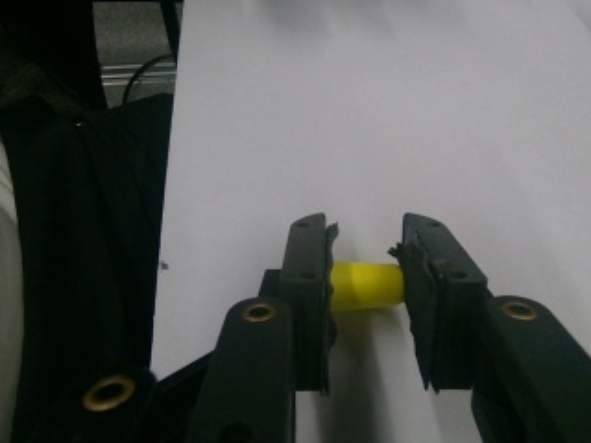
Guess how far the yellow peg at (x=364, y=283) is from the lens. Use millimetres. About 87 mm from the camera.
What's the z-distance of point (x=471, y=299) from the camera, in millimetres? 70 mm from the camera.
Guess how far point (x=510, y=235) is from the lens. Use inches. It's roughly 4.9 in from the lens.
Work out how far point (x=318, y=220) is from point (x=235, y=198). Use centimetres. Around 4.4 cm, point to point.
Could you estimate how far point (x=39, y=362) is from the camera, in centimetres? Approximately 18.1 cm.
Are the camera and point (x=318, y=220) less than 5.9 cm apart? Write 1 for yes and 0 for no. 0
